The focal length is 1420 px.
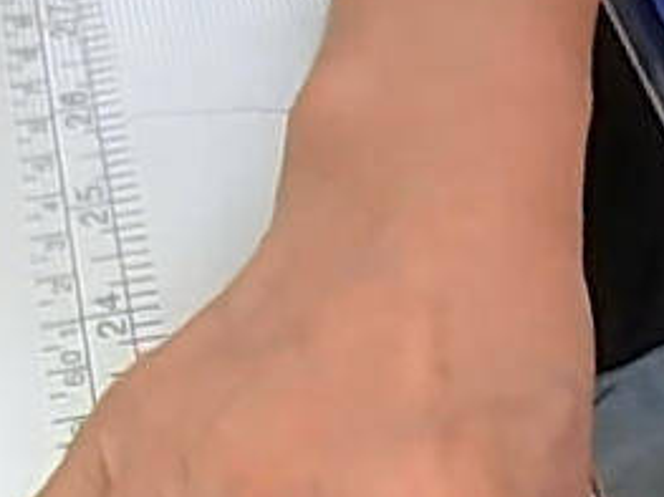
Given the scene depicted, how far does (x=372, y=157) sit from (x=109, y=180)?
2.74 inches

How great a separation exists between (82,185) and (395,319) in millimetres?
96

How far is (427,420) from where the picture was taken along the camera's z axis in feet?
0.63

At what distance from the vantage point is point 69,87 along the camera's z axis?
0.967ft

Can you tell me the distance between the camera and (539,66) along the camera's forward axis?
0.24 m

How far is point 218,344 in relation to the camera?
0.22 meters

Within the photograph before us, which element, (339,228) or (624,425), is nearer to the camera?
(339,228)

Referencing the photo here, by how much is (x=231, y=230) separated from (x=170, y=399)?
0.07 m

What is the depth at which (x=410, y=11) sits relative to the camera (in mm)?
249

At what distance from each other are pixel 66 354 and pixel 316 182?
0.197ft

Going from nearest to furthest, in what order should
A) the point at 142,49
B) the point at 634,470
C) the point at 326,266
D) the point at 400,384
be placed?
the point at 400,384 → the point at 326,266 → the point at 142,49 → the point at 634,470

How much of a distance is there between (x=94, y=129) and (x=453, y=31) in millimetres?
82

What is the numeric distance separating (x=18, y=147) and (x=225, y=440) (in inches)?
4.51

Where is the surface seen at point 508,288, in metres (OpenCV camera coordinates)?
(0.026, 0.006, 0.217)

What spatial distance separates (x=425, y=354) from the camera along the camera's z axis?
7.97 inches

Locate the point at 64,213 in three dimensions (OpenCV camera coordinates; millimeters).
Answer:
(-53, -7, 277)

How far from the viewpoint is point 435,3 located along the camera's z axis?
0.25m

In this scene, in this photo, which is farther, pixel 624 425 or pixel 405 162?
pixel 624 425

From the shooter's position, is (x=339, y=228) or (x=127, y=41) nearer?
(x=339, y=228)

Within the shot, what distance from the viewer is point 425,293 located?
0.697 feet

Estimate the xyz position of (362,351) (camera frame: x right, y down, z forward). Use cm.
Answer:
(0.4, 1.5, 20.3)

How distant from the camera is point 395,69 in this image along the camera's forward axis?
0.24m

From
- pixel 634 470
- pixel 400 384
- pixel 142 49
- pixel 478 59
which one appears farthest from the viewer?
pixel 634 470
